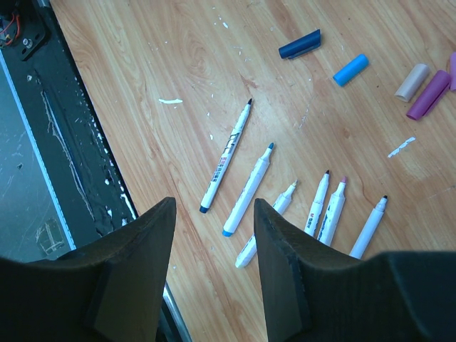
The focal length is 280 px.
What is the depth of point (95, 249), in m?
0.08
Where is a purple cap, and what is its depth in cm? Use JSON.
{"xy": [428, 94], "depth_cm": 22.8}
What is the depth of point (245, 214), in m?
0.30
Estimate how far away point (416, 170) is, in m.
0.24
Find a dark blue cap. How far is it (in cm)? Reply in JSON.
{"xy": [299, 44], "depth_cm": 26.8}
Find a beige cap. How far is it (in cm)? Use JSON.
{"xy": [412, 81], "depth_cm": 23.3}
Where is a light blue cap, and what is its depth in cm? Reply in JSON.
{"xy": [350, 70], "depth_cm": 25.1}
